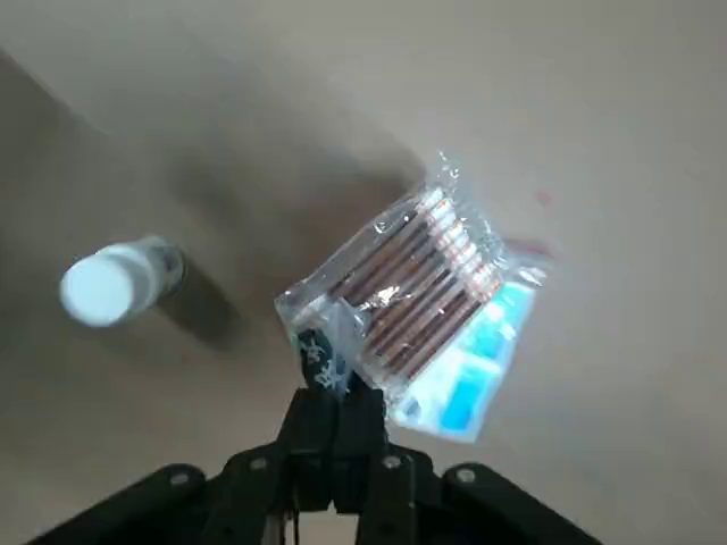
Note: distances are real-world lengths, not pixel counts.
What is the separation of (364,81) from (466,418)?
6.84 inches

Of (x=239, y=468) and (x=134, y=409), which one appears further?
(x=134, y=409)

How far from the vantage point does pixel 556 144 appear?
0.204 metres

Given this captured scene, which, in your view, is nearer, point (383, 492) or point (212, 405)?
point (383, 492)

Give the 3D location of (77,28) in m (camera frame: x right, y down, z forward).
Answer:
(-0.124, -0.106, 0.186)

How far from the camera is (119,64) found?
190 mm

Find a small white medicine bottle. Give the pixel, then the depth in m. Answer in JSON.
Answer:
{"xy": [114, 284], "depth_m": 0.157}

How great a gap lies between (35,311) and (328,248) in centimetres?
14.5

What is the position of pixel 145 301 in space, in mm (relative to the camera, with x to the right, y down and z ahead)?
(-87, 10, 172)

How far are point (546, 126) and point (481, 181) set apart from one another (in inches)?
1.53

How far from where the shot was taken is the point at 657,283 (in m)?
0.219

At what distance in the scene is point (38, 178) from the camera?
0.650 ft

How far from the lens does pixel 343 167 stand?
0.203 metres

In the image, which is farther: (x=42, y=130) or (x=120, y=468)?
(x=120, y=468)

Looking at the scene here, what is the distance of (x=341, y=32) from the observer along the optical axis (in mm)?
191

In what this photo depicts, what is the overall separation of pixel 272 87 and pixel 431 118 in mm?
73

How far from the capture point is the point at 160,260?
0.191m

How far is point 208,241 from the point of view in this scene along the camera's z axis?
0.680ft
